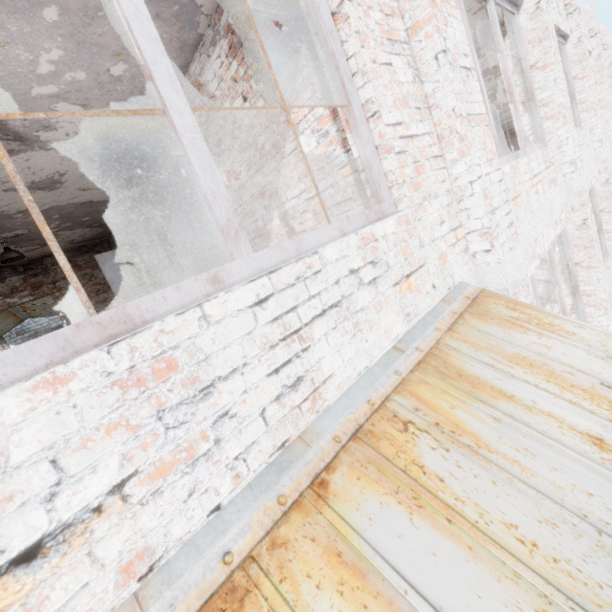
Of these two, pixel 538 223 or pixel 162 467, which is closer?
pixel 162 467

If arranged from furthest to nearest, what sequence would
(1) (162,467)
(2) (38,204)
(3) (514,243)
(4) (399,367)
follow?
(2) (38,204) > (3) (514,243) > (4) (399,367) > (1) (162,467)

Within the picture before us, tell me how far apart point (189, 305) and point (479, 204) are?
92.5 inches

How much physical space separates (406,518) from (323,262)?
1096 mm

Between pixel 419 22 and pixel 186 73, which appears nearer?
pixel 419 22

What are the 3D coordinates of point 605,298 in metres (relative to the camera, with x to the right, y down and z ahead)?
(5.53, -0.13, 5.64)

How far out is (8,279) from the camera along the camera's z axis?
327 inches

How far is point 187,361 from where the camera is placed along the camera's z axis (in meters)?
1.07

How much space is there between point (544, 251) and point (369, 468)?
4331mm

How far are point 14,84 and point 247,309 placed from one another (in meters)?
3.78

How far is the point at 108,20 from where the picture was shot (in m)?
2.71

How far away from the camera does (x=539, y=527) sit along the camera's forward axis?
105cm

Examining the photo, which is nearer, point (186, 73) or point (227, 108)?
point (227, 108)

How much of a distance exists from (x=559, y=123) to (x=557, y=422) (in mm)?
6027

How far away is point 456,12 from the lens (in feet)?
8.00

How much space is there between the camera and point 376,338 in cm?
172

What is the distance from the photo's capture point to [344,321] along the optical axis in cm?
158

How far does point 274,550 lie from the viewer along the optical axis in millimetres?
993

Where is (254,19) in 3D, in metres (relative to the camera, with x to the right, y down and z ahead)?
(-0.47, -2.61, 2.79)

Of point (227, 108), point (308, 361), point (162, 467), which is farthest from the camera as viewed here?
point (227, 108)

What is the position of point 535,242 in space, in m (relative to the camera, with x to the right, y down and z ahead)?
(2.92, -0.81, 3.88)

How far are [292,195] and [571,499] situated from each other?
10.4 feet

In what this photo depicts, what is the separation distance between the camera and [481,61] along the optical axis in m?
7.67
